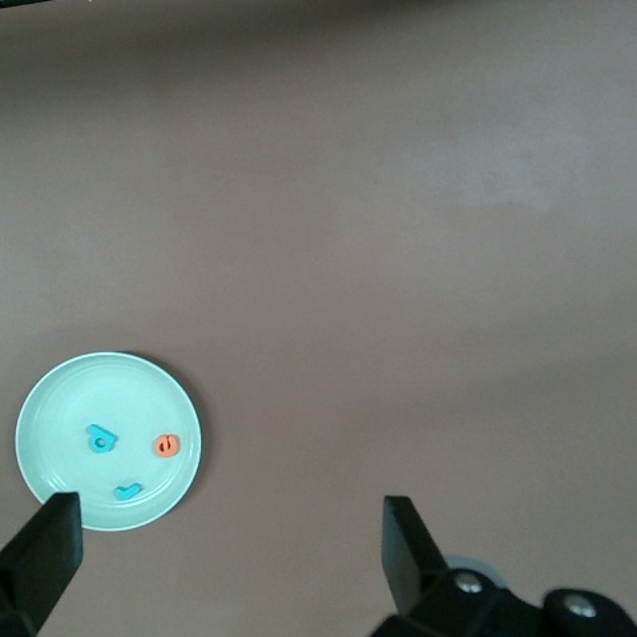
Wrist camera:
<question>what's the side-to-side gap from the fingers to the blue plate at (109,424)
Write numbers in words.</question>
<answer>sixteen centimetres left</answer>
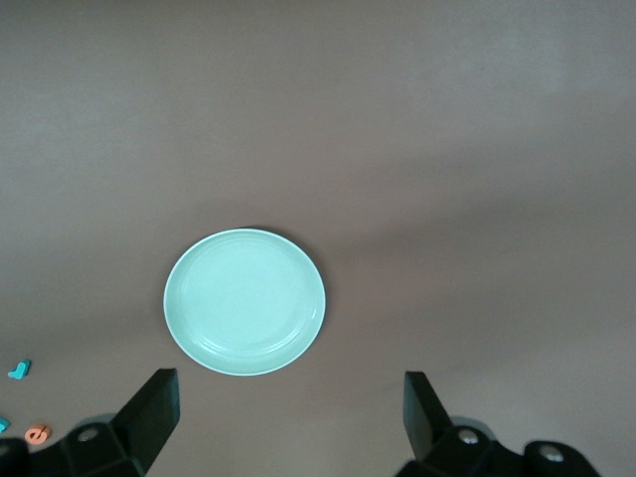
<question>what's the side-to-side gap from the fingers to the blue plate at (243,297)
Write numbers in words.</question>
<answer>eight centimetres left</answer>
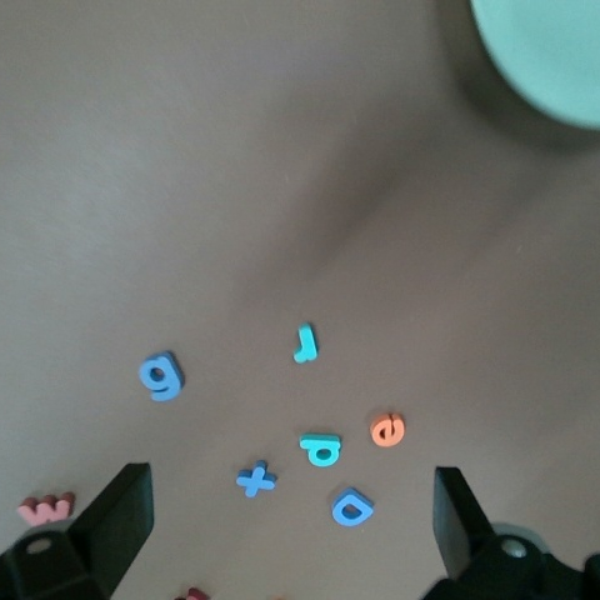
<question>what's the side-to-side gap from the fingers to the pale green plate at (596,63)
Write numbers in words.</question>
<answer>eighteen centimetres right</answer>
